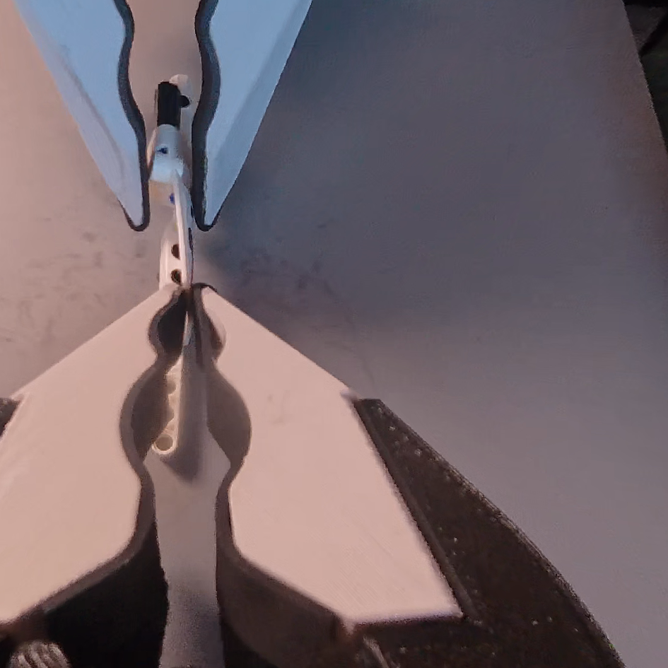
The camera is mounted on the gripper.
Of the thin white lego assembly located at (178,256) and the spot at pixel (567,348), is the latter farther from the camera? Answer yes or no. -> yes
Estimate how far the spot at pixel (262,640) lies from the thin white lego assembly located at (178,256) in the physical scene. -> approximately 10.5 cm
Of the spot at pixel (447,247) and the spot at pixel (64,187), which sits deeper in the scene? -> the spot at pixel (447,247)
